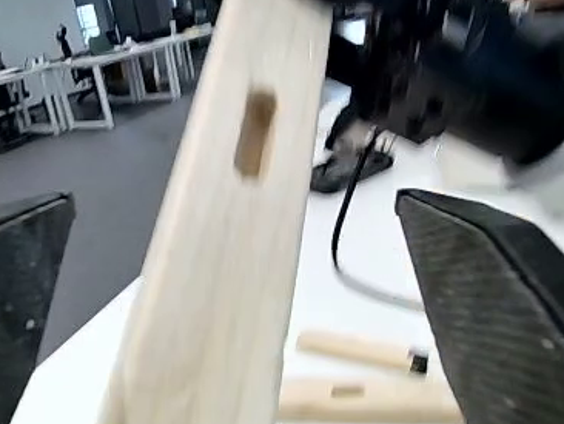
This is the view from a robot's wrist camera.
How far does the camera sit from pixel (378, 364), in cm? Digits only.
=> 43.2
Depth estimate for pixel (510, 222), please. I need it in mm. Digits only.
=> 77
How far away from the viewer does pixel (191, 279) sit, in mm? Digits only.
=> 115
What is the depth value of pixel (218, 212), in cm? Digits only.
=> 12.7
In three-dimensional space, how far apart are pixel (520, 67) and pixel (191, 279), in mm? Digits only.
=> 174
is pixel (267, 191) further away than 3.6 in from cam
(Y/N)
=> Y
